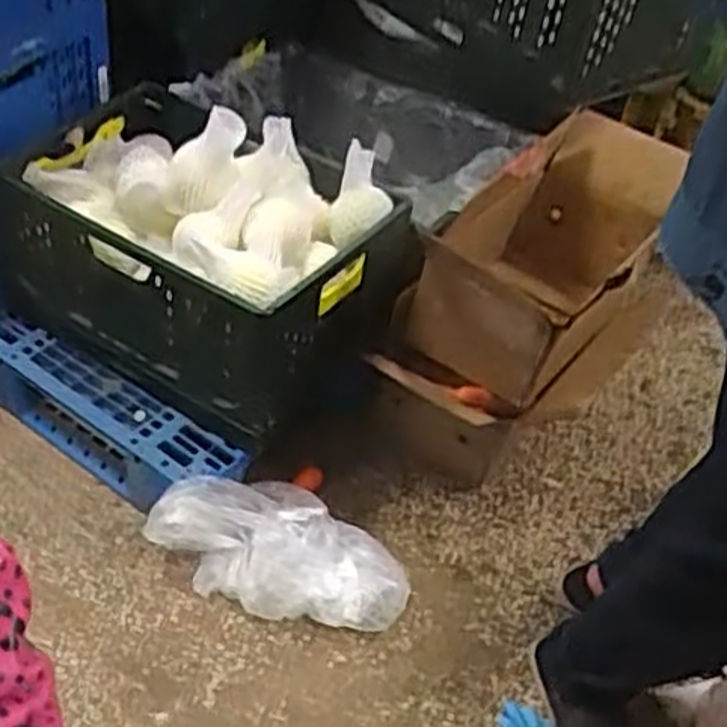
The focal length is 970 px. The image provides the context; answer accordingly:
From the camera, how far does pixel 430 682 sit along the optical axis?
1485 millimetres

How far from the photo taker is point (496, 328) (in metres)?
1.582

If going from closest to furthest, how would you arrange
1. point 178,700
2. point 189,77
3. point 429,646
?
point 178,700, point 429,646, point 189,77

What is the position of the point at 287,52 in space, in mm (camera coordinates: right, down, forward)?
(-157, -583, 1975)

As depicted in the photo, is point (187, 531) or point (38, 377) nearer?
point (187, 531)

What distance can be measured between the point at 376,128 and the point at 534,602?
957 mm

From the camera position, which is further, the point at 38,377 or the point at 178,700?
the point at 38,377

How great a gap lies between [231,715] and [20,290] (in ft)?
2.734

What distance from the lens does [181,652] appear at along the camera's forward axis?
1.460 meters

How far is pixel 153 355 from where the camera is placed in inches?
62.50

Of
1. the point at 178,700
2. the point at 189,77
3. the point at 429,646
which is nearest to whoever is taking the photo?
the point at 178,700

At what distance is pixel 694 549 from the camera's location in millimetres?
1126

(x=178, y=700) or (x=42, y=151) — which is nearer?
(x=178, y=700)

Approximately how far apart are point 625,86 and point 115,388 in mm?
985

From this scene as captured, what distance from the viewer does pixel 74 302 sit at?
5.355ft

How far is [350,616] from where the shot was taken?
4.868ft

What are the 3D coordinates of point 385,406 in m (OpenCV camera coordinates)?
(0.034, 0.081, 1.765)

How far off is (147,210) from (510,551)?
0.819m

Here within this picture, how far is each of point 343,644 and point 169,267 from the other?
64.1cm

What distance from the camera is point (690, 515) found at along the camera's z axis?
1.126m

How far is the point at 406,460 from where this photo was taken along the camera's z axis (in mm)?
1816

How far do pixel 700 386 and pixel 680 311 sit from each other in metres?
0.171

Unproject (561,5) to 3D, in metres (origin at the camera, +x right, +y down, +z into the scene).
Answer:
(0.291, -0.538, 1.679)
